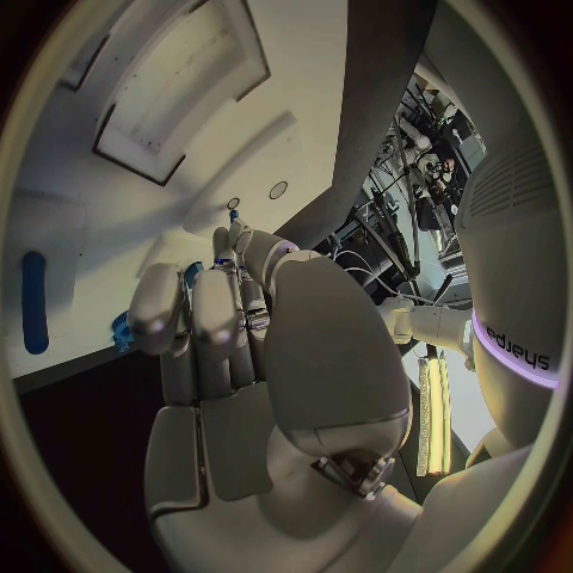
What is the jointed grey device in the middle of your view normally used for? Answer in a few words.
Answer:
Grasping and handling objects
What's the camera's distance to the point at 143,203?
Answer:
I'd say 75 mm.
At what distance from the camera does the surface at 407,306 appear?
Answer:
395 mm, roughly.
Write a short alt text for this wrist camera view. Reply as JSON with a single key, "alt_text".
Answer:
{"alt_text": "Fisheye view of a grey robotic hand with curled fingers over a white surface with blue items, with another robot arm part and cluttered equipment at the right."}
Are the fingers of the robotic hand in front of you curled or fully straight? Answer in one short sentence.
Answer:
The fingers are curled.
